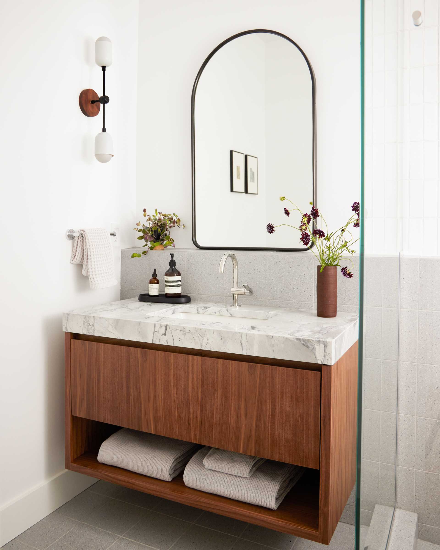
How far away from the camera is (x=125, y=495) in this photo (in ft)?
6.44

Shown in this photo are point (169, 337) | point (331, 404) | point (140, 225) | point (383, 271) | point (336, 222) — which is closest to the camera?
point (383, 271)

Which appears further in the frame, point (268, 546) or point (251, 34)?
point (251, 34)

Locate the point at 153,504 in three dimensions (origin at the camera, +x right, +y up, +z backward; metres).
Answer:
(-0.29, -0.99, -1.91)

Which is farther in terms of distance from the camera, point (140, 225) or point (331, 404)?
point (140, 225)

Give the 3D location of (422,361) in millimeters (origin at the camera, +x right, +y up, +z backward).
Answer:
(753, -323, -1641)

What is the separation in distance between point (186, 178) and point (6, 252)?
0.91 metres

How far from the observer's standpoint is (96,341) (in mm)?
1729

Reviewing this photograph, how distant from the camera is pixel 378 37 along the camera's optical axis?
0.91m

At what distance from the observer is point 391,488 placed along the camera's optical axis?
1284 mm

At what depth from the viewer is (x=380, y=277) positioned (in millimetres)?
1022

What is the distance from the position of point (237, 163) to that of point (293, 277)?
1.93ft

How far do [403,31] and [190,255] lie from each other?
1.24 m

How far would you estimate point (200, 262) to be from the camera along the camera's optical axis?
2.06 m

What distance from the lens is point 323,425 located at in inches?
51.1

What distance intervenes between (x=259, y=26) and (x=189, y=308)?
1281mm

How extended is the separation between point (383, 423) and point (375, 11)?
91 centimetres

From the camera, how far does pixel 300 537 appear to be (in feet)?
5.39

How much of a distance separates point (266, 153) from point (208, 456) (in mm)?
1249

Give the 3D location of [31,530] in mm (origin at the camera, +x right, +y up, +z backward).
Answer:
(-735, -994, -1713)

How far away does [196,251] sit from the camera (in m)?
2.07

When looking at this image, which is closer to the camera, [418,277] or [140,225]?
[418,277]

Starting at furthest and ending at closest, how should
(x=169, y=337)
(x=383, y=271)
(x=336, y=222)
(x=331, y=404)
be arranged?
(x=336, y=222) → (x=169, y=337) → (x=331, y=404) → (x=383, y=271)
